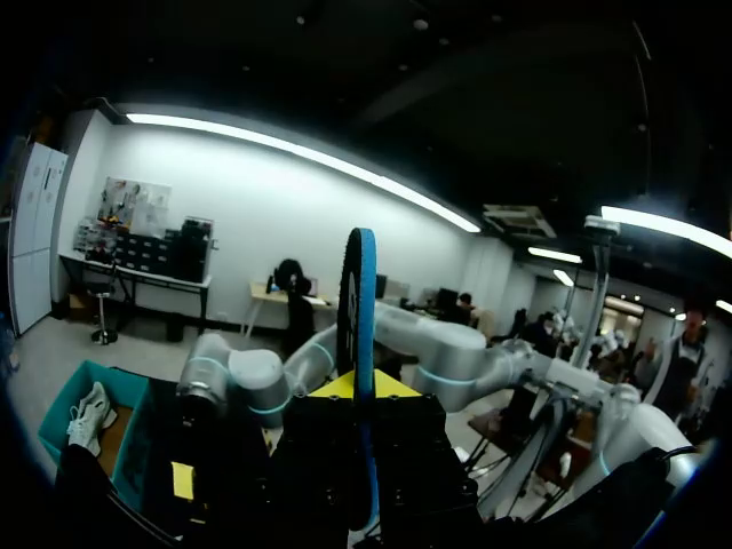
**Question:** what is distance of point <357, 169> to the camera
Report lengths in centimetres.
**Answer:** ~283.3 cm.

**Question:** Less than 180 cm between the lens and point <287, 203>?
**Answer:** No.

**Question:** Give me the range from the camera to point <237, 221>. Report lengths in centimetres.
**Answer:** ~262.3 cm.

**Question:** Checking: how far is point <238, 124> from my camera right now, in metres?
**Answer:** ~2.082 m.

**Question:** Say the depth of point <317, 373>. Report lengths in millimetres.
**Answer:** ~549 mm.

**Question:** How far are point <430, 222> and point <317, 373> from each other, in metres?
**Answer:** ~4.058 m.

